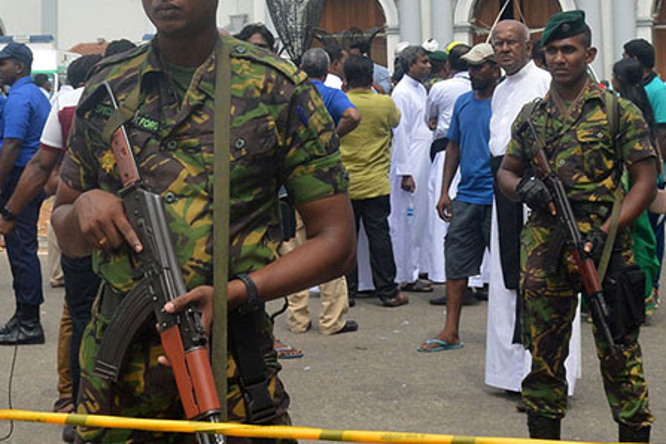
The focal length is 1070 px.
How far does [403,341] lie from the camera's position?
7270mm

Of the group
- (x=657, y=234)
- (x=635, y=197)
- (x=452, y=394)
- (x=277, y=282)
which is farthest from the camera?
(x=657, y=234)

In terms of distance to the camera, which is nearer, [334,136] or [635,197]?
[334,136]

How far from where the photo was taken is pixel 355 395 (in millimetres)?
5948

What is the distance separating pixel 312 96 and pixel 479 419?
10.6ft

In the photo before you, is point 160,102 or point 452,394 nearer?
point 160,102

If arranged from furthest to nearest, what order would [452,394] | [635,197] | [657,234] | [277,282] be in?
1. [657,234]
2. [452,394]
3. [635,197]
4. [277,282]

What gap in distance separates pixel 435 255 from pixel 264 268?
672 centimetres

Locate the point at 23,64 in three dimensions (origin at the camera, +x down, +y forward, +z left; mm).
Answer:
(-1108, 7763, 2151)

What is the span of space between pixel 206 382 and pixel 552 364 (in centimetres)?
232

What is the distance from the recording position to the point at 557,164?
437 cm

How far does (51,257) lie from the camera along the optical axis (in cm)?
917

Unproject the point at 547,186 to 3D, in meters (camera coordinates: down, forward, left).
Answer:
(-0.14, 4.29, -0.87)

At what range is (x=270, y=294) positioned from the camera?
2.43m

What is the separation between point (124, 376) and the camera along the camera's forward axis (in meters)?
2.52

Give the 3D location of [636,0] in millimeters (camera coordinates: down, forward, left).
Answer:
(-5068, 23813, -6954)

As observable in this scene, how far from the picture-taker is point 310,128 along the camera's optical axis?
8.19 ft

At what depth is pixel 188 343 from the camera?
236 centimetres

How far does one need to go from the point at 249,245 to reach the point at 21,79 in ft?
17.7

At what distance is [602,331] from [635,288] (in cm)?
21

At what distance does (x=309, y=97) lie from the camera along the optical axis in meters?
2.54

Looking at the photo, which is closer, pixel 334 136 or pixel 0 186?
pixel 334 136

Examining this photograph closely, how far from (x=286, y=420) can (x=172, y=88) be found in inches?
32.1
